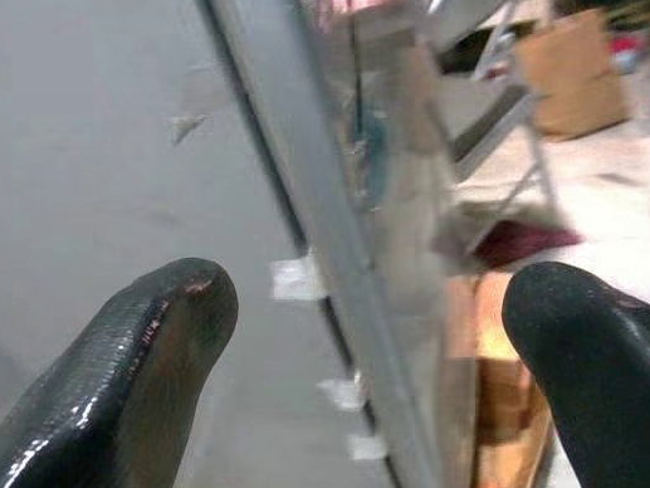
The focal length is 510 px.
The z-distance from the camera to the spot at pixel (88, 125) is 33 cm.
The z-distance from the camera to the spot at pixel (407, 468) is 52 cm.
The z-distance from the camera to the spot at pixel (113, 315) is 7 cm.
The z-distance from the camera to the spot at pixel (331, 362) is 42 cm.
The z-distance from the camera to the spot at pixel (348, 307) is 38 cm.
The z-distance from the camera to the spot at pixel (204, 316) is 9 cm.
